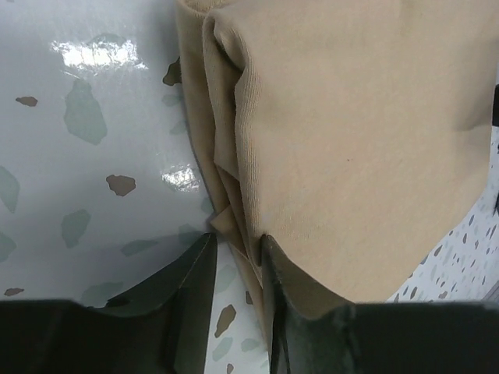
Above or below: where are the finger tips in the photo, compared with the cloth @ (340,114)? below
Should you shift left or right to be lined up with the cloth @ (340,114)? right
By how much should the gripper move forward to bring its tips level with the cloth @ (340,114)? approx. 2.0 in
